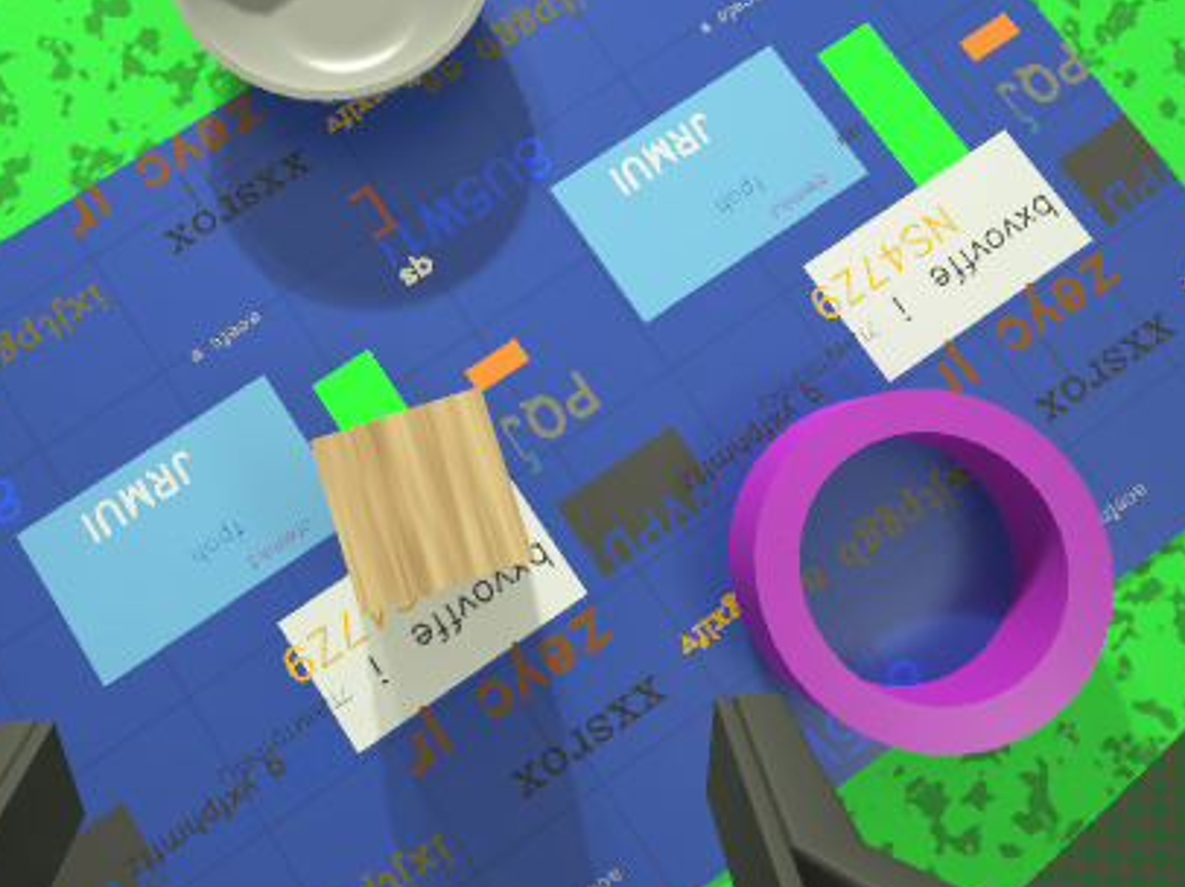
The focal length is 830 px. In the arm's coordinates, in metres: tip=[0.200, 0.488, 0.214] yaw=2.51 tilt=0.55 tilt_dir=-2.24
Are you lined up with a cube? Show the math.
Cube: pixel (421, 500)
Spot straight below the gripper: (435, 603)
Error right in the picture ~ 0.000 m
Error up in the picture ~ 0.032 m
Picture right, in the arm's axes = (cos(yaw), sin(yaw)) = (cos(2.51), sin(2.51)) = (-0.807, 0.590)
Picture up, in the arm's axes = (-sin(yaw), cos(yaw)) = (-0.590, -0.807)
Move = error right * picture right + error up * picture up = 0.000 * (-0.807, 0.590) + 0.032 * (-0.590, -0.807) = (-0.019, -0.026) m
Target = tip + move = (0.200, 0.488) + (-0.019, -0.026) = (0.181, 0.462) m
Distance to move = sqrt((-0.019)**2 + (-0.026)**2) = 0.032 m
Lined up (within 0.02 m)? 0.032 >= 0.02, so no
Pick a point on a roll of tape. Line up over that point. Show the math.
Roll of tape: pixel (1043, 573)
Spot straight below the gripper: (435, 603)
Error right in the picture ~ 0.179 m
Error up in the picture ~ 0.002 m
Picture right, in the arm's axes = (cos(yaw), sin(yaw)) = (cos(2.51), sin(2.51)) = (-0.807, 0.590)
Picture up, in the arm's axes = (-sin(yaw), cos(yaw)) = (-0.590, -0.807)
Move = error right * picture right + error up * picture up = 0.179 * (-0.807, 0.590) + 0.002 * (-0.590, -0.807) = (-0.146, 0.104) m
Target = tip + move = (0.200, 0.488) + (-0.146, 0.104) = (0.054, 0.592) m
Distance to move = sqrt((-0.146)**2 + 0.104**2) = 0.179 m
Lined up before the move (within 0.02 m)? 0.179 >= 0.02, so no
